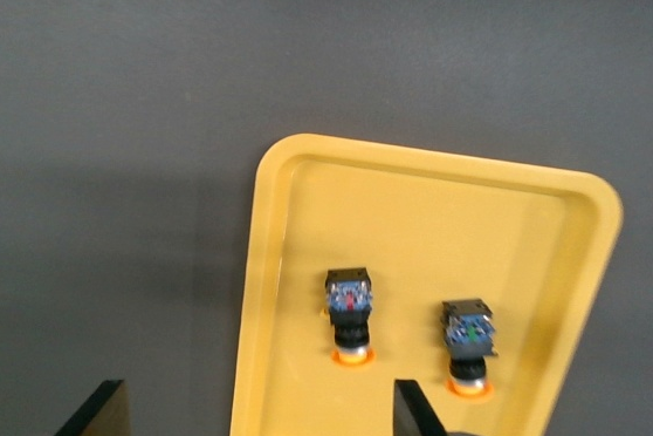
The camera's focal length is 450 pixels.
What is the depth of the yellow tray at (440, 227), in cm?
35.8
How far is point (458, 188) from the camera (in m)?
0.352
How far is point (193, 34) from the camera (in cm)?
33.9
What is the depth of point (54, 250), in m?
0.407
